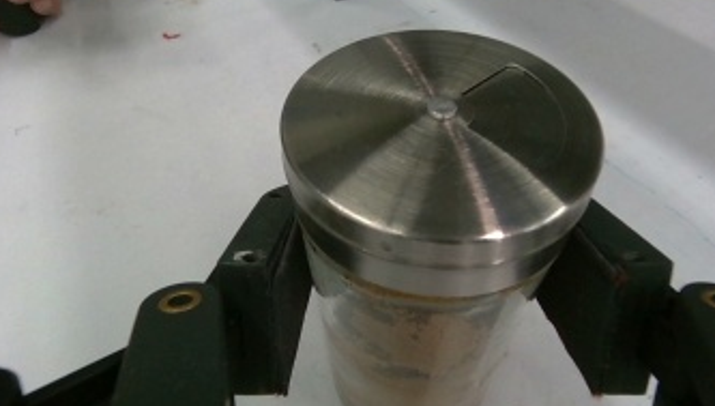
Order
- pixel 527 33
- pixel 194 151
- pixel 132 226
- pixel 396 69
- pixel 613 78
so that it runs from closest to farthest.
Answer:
pixel 396 69, pixel 132 226, pixel 194 151, pixel 613 78, pixel 527 33

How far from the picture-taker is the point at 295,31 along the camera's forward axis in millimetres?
299

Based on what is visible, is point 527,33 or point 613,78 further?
point 527,33

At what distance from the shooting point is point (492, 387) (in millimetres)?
146

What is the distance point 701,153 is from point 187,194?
0.24m

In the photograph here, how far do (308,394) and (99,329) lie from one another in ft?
0.25

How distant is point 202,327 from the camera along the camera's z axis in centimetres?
6.3

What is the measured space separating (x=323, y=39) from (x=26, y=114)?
16.7 centimetres

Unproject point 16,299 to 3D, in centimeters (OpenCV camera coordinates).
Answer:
(-12.3, 3.5, 17.3)

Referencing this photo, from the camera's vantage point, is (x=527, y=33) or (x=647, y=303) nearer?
(x=647, y=303)

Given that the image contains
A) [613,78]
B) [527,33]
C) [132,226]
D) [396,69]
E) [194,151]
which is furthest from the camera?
[527,33]

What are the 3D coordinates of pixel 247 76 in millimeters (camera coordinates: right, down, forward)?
(-62, -72, 265)

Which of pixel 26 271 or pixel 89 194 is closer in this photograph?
pixel 26 271

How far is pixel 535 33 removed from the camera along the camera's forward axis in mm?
290

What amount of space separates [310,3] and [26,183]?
0.679 feet

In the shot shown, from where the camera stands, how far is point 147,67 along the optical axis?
0.900ft

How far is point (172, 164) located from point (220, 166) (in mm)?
22

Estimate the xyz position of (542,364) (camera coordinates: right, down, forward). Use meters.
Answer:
(0.060, 0.052, 0.149)

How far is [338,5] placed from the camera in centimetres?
32.2

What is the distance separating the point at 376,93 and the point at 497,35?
0.846 feet

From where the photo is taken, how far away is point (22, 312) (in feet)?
0.56

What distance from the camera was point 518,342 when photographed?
15.5 centimetres

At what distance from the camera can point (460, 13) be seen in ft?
1.01
